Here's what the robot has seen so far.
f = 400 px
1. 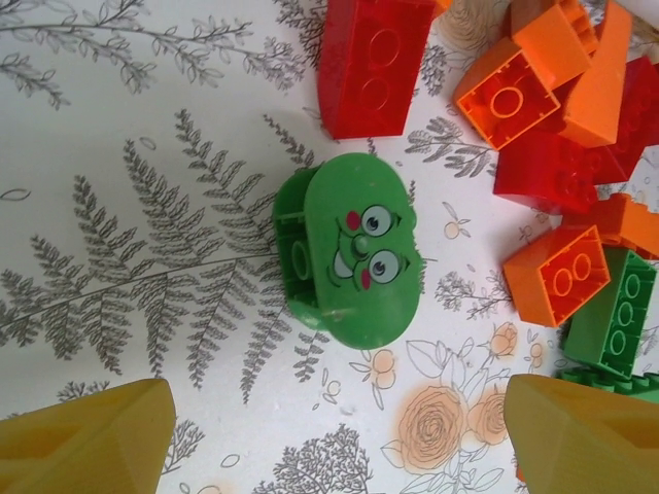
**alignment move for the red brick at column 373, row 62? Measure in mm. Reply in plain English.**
Move 12 millimeters to the right and 69 millimeters up to align with the red brick at column 373, row 62.

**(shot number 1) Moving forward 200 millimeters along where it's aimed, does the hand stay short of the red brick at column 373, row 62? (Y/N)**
N.

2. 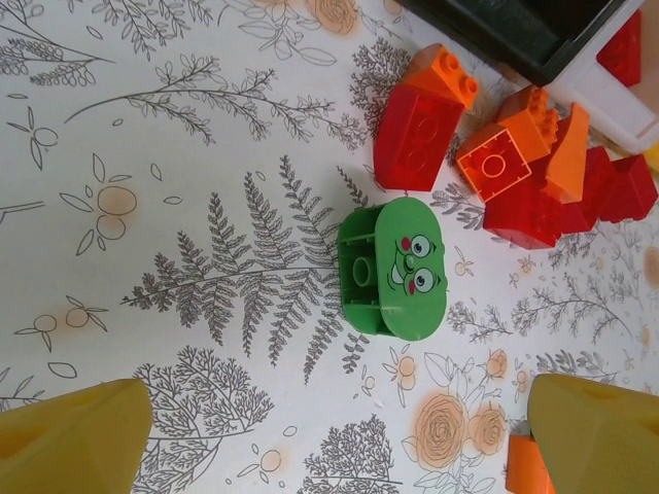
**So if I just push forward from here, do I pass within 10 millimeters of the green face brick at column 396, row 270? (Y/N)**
N.

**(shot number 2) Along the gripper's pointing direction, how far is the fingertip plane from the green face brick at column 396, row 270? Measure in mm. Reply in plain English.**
I'd say 80 millimeters.

